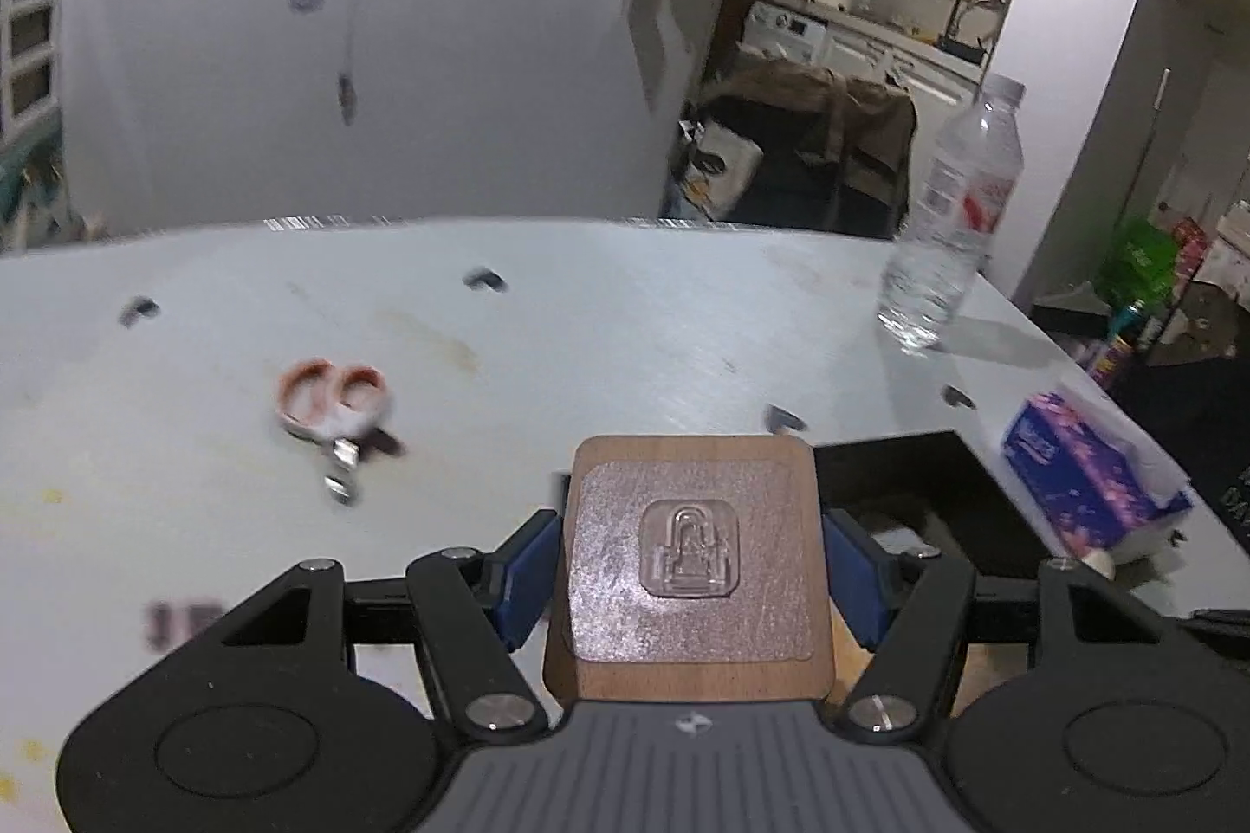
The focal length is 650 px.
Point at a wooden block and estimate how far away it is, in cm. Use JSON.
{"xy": [753, 642], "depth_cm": 11.1}
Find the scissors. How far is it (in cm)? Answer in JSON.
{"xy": [325, 403], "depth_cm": 29.9}
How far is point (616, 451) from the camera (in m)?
0.137
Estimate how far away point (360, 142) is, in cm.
90.4
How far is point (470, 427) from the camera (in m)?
0.325
